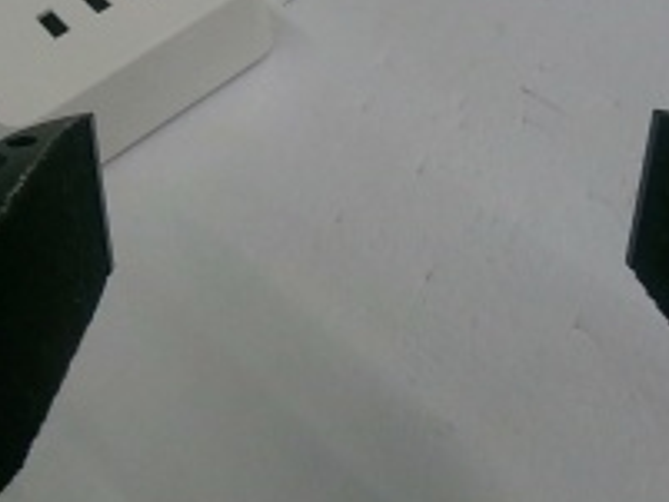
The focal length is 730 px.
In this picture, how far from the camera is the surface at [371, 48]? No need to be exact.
Around 0.23 m
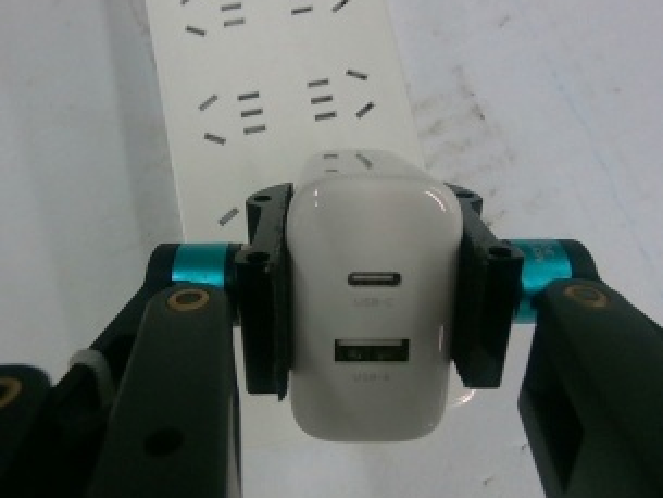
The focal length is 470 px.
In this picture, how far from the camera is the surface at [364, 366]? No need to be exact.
Around 0.10 m
